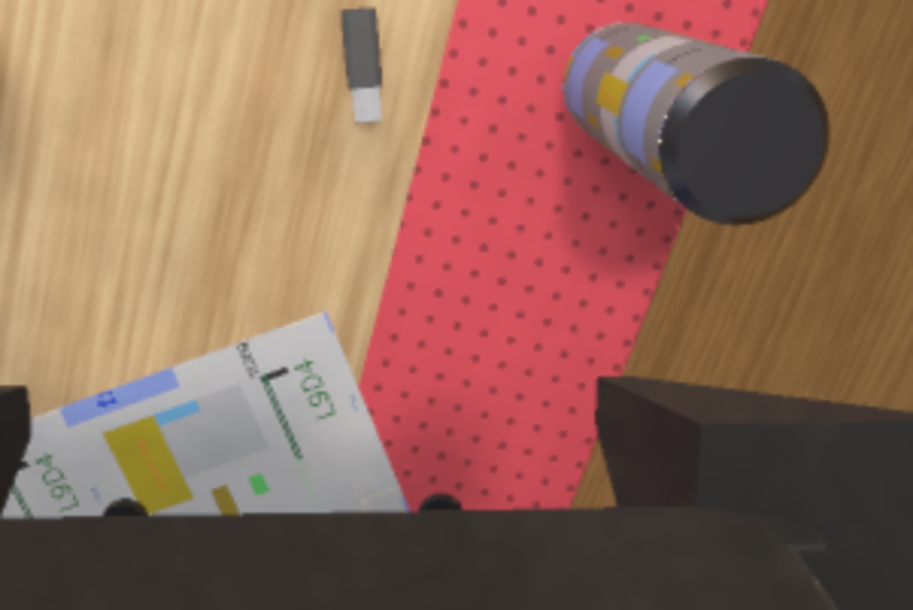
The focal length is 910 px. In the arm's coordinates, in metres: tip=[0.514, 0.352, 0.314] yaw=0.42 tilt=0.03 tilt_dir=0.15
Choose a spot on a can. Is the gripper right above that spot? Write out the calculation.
Can: at (702, 119)
Going straight down, the gripper lands at: (331, 114)
Gap right in the picture ≈ 0.113 m
Gap up in the picture ≈ 0.020 m
Picture right, in the arm's axes = (cos(yaw), sin(yaw)) = (cos(0.42), sin(0.42)) = (0.913, 0.408)
Picture up, in the arm's axes = (-sin(yaw), cos(yaw)) = (-0.408, 0.913)
Move = gap right × picture right + gap up × picture up = 0.113 × (0.913, 0.408) + 0.020 × (-0.408, 0.913) = (0.095, 0.064) m
Target = tip + move = (0.514, 0.352) + (0.095, 0.064) = (0.609, 0.416) m
Length of the move = √(0.095² + 0.064²) = 0.115 m
Lined up (within 0.02 m)? 0.115 ≥ 0.02, so no
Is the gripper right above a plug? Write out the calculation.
Plug: at (362, 62)
Going straight down, the gripper lands at: (331, 114)
Gap right in the picture ≈ 0.014 m
Gap up in the picture ≈ 0.023 m
Picture right, in the arm's axes = (cos(yaw), sin(yaw)) = (cos(0.42), sin(0.42)) = (0.913, 0.408)
Picture up, in the arm's axes = (-sin(yaw), cos(yaw)) = (-0.408, 0.913)
Move = gap right × picture right + gap up × picture up = 0.014 × (0.913, 0.408) + 0.023 × (-0.408, 0.913) = (0.003, 0.027) m
Target = tip + move = (0.514, 0.352) + (0.003, 0.027) = (0.517, 0.379) m
Length of the move = √(0.003² + 0.027²) = 0.027 m
Lined up (within 0.02 m)? 0.027 ≥ 0.02, so no
